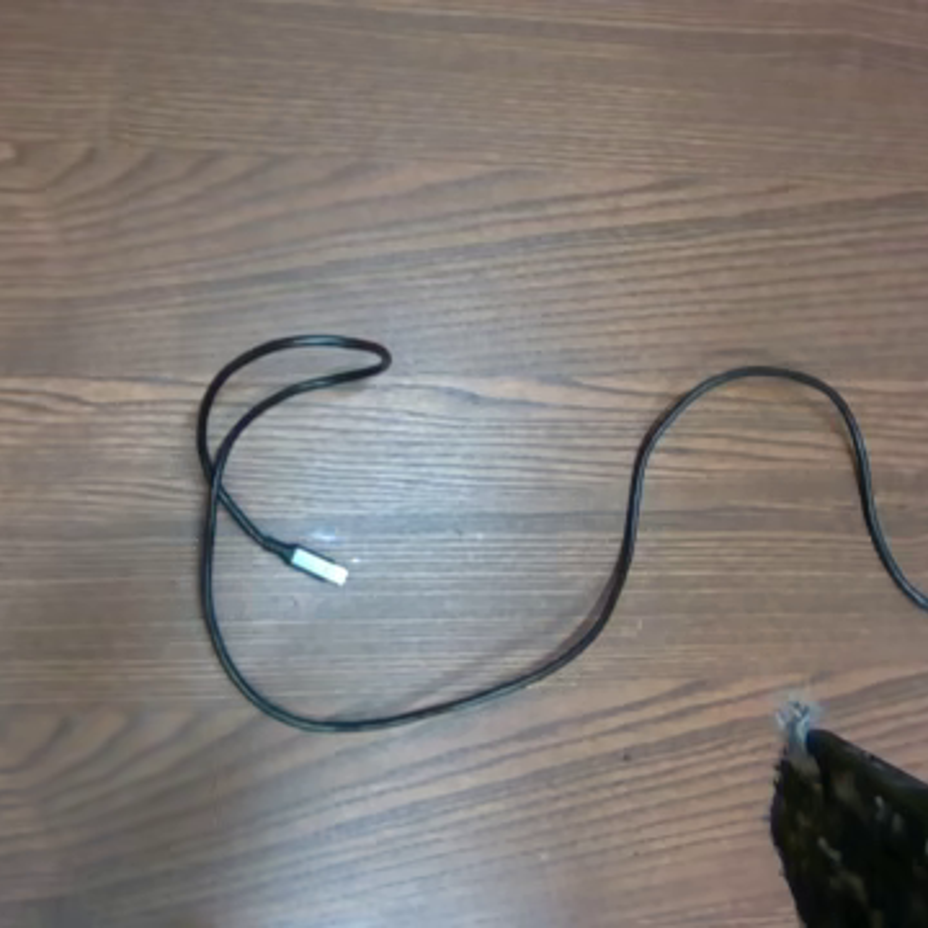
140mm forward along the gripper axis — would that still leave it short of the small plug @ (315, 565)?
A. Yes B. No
A. Yes

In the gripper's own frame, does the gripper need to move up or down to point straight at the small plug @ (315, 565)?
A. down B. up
A. down

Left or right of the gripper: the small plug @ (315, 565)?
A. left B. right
A. left

